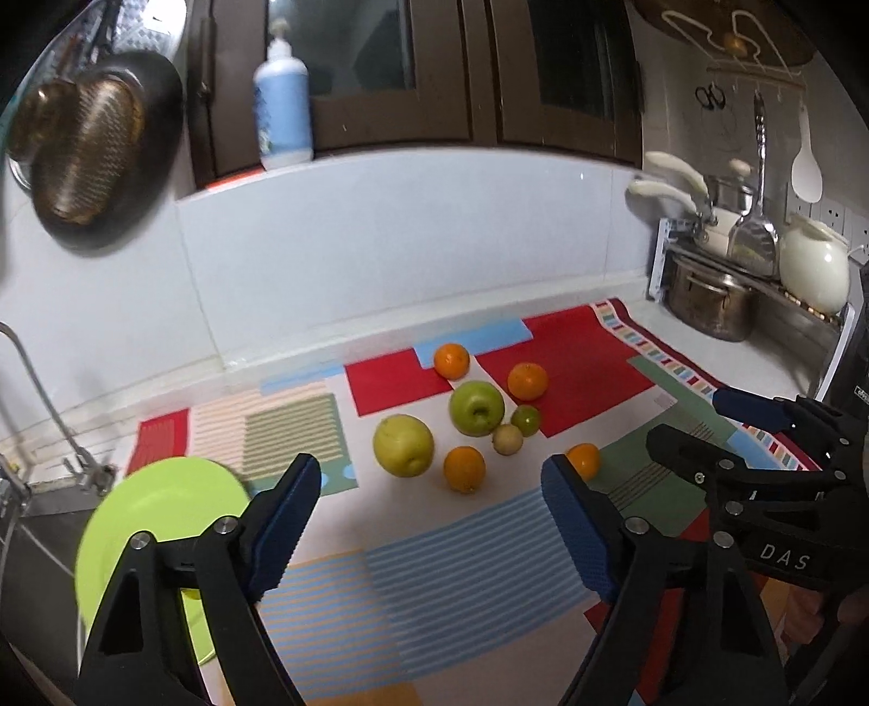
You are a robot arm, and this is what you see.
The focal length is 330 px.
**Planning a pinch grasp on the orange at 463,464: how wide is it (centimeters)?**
3.2 cm

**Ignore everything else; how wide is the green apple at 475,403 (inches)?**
1.9 in

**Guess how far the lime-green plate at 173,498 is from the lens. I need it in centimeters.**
22.8 cm

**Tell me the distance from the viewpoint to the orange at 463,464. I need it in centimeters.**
24.0 cm

